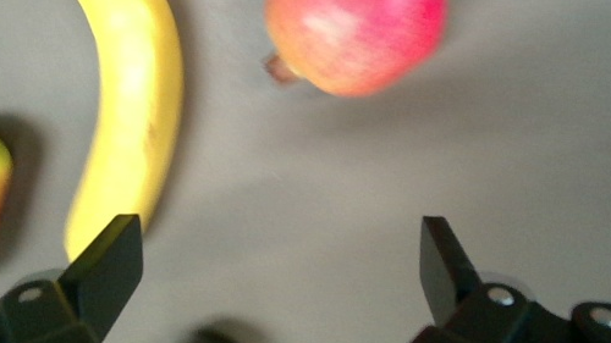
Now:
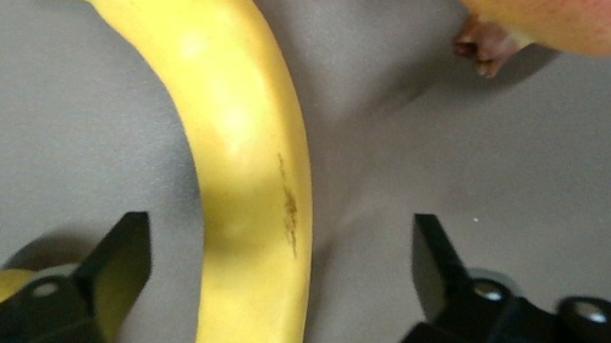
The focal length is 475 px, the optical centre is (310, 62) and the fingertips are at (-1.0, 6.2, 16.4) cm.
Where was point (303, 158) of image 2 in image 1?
[171, 106]
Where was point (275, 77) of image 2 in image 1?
[162, 54]
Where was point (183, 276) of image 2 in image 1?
[79, 157]
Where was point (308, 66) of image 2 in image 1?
[197, 48]
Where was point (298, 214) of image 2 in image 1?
[156, 139]
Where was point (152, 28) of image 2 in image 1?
[94, 3]
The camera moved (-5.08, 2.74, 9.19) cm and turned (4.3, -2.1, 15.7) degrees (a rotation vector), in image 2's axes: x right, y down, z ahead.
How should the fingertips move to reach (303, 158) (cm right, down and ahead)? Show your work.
Same point in image 1: (171, 106)
Lens distortion: small
Without the rotation = (171, 106) rotated by (-4.3, 2.1, -15.7) degrees = (210, 175)
Shift in x = 210 - 303 = -93 px
Pixels from centre = 210 - 310 = -100 px
Depth = (focal length × move right - pixels from centre × move ahead) / shift = (475 × (-5.08) - (-100) × 9.19) / (-93) = (-2413 - (-919)) / (-93) = -1494 / (-93) = 16.1 cm
Right of the camera = (x - centre x) × depth / focal length = (303 - 310) × 16.1 / 475 = -0.2 cm
Down from the camera = (y - centre y) × depth / focal length = (158 - 62) × 16.1 / 475 = 3.3 cm
Offset = (right, down, depth) - fingertips = (-0.2, 3.3, 16.1) - (-1.0, 6.2, 16.4) = (0.8, -2.9, -0.3) cm
Between the fingers? no
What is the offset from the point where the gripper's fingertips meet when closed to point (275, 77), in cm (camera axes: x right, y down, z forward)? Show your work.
Same point in image 1: (162, 54)
Lens distortion: small
Without the rotation = (162, 54) rotated by (-4.3, 2.1, -15.7) degrees = (188, 127)
Shift in x = 188 - 275 = -87 px
Pixels from centre = 188 - 310 = -122 px
Depth = (focal length × move right - pixels from centre × move ahead) / shift = (475 × (-5.08) - (-122) × 9.19) / (-87) = (-2413 - (-1121.18)) / (-87) = -1291.82 / (-87) = 14.8 cm
Right of the camera = (x - centre x) × depth / focal length = (275 - 310) × 14.8 / 475 = -1.1 cm
Down from the camera = (y - centre y) × depth / focal length = (77 - 62) × 14.8 / 475 = 0.5 cm
Offset = (right, down, depth) - fingertips = (-1.1, 0.5, 14.8) - (-1.0, 6.2, 16.4) = (-0.1, -5.7, -1.6) cm
Between the fingers? no
